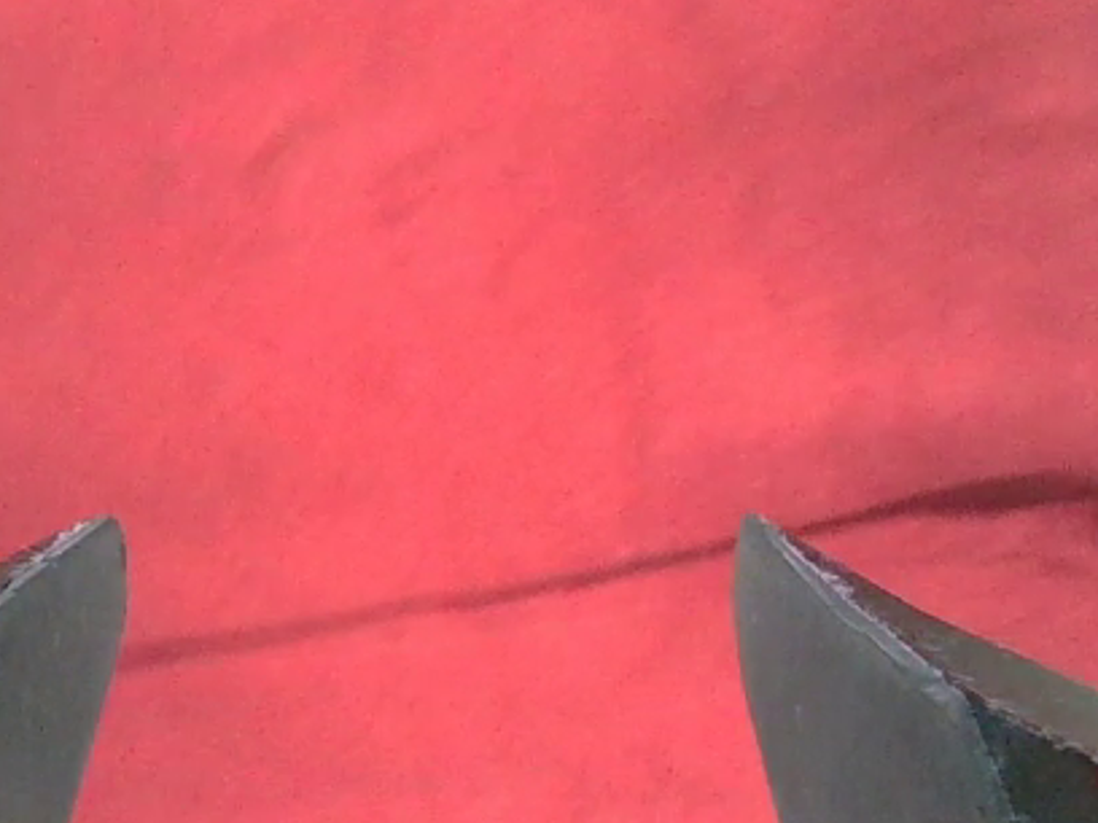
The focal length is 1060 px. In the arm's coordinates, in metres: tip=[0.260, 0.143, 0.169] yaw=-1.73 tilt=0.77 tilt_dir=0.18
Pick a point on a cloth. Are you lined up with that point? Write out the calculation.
Cloth: pixel (429, 194)
Where the gripper would land, going straight down: (620, 397)
Offset right in the image ≈ -0.056 m
Offset up in the image ≈ 0.057 m
Image right, in the arm's axes = (cos(yaw), sin(yaw)) = (cos(-1.73), sin(-1.73)) = (-0.159, -0.987)
Image up, in the arm's axes = (-sin(yaw), cos(yaw)) = (0.987, -0.159)
Move = offset right × image right + offset up × image up = -0.056 × (-0.159, -0.987) + 0.057 × (0.987, -0.159) = (0.065, 0.046) m
Goal = tip + move = (0.260, 0.143) + (0.065, 0.046) = (0.325, 0.189) m
Distance to move = √(0.065² + 0.046²) = 0.080 m
Lined up (within 0.02 m)? 0.080 ≥ 0.02, so no
